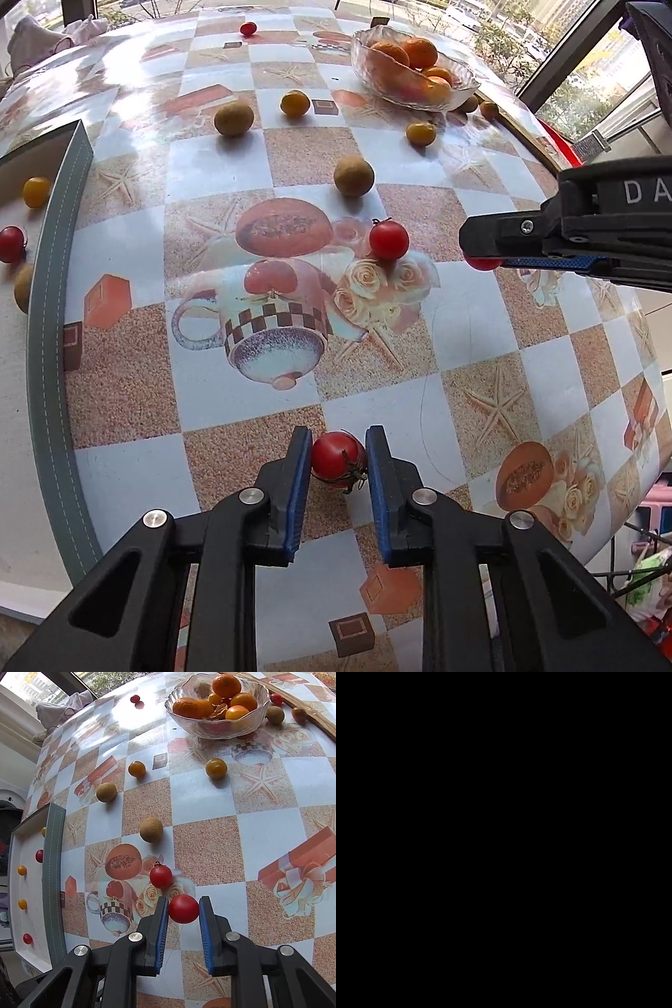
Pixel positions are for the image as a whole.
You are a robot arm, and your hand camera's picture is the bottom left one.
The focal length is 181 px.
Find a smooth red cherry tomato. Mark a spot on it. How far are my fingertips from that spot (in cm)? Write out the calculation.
Where the fingertips would meet: at (184, 907), depth ≈ 12.9 cm
Smooth red cherry tomato: at (183, 909), depth ≈ 11.8 cm
Forward = object depth - fingertip depth = 11.8 - 12.9 = -1.1 cm
Right of the fingertips ≈ 0.0 cm
Down from the fingertips ≈ -0.1 cm
Distance = sqrt(forward^2 + right^2 + down^2) = sqrt((-1.1)^2 + 0.0^2 + (-0.1)^2) = 1.1 cm
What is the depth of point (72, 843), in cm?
23.7
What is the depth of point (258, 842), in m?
0.16
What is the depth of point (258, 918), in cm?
14.5
